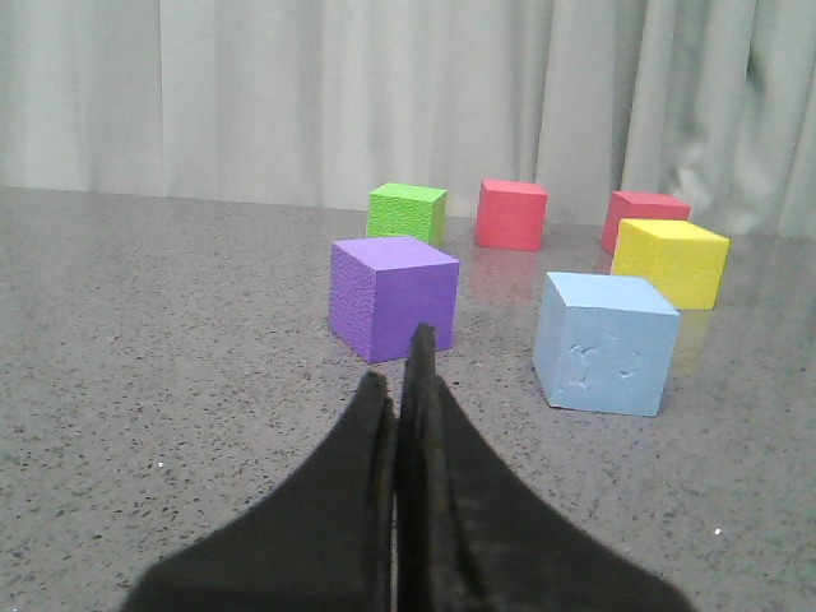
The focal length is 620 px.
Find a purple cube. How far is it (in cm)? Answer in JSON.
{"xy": [392, 283], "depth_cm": 36.1}
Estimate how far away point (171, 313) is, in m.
0.42
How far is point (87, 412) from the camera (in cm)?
29.9
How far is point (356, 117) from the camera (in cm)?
72.6
